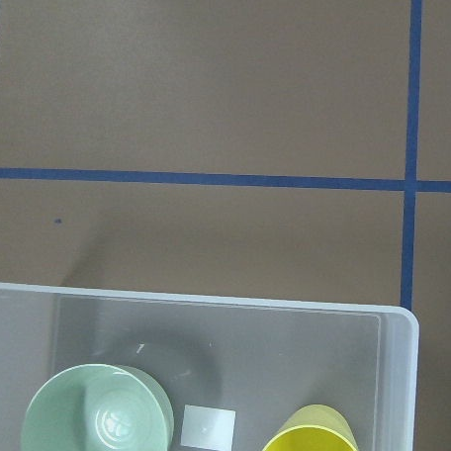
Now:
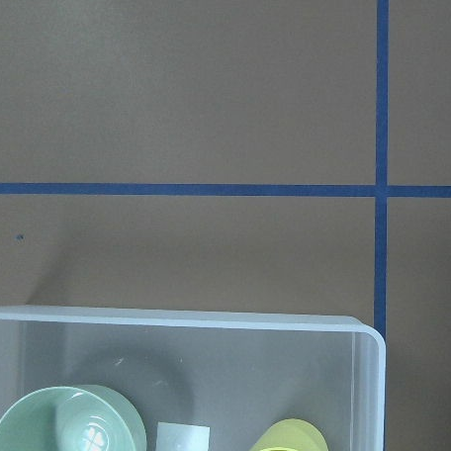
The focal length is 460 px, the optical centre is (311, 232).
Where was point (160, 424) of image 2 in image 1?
[187, 408]
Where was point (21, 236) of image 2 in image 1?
[59, 221]
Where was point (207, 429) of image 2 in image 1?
[232, 413]
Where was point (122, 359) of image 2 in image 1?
[152, 342]
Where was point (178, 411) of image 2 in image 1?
[205, 395]
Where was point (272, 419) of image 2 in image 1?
[297, 405]
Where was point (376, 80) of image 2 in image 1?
[407, 80]
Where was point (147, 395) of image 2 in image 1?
[176, 377]
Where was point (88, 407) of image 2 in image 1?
[118, 388]
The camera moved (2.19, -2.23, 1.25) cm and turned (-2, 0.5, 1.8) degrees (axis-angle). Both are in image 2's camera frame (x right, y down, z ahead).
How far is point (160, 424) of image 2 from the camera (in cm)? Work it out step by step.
Match in image 1: (187, 408)
Lens distortion: small
Corrected for the turn = (187, 408) rotated by (2, -0.5, -1.8) degrees = (190, 394)
Shift in x = 190 - 160 = 30 px
Pixels from centre = 190 - 311 = -121 px
Depth = (focal length × move right - pixels from centre × move ahead) / shift = (460 × 2.19 - (-121) × 1.25) / 30 = (1007.4 - (-151.25)) / 30 = 1158.65 / 30 = 38.6 cm
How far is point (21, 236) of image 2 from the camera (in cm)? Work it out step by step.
Match in image 1: (59, 221)
Lens distortion: small
Corrected for the turn = (59, 221) rotated by (2, -0.5, -1.8) degrees = (53, 213)
Shift in x = 53 - 21 = 32 px
Pixels from centre = 53 - 311 = -258 px
Depth = (focal length × move right - pixels from centre × move ahead) / shift = (460 × 2.19 - (-258) × 1.25) / 32 = (1007.4 - (-322.5)) / 32 = 1329.9 / 32 = 41.6 cm
